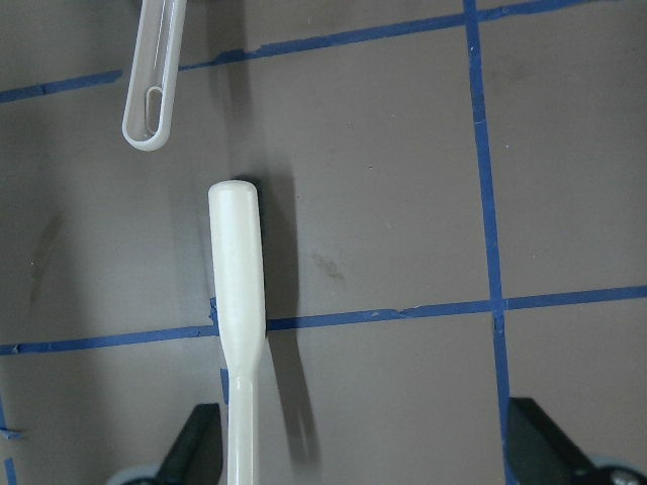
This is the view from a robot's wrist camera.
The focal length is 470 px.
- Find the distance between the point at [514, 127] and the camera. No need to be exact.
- 37cm.
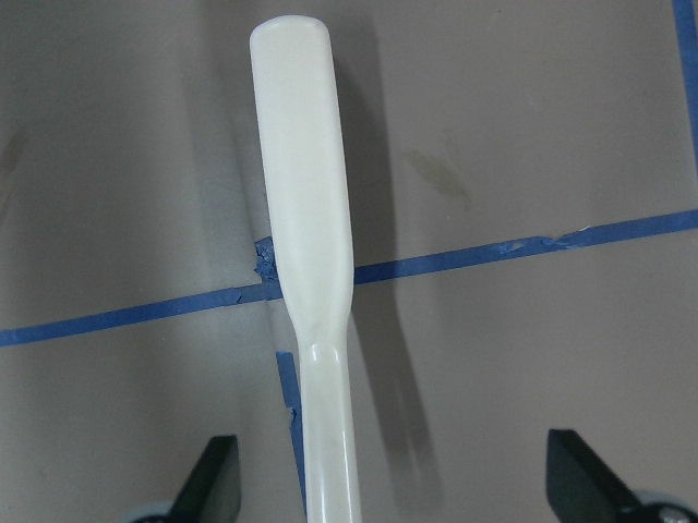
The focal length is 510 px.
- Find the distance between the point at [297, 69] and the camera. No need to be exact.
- 23cm.
